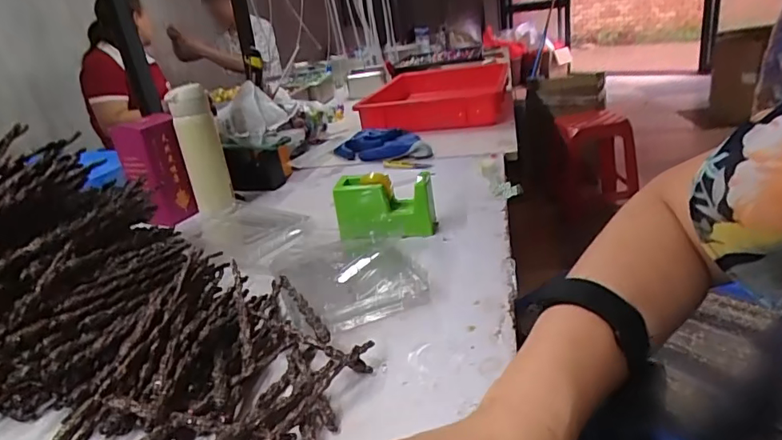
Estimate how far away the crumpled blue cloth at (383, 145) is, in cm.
106.6
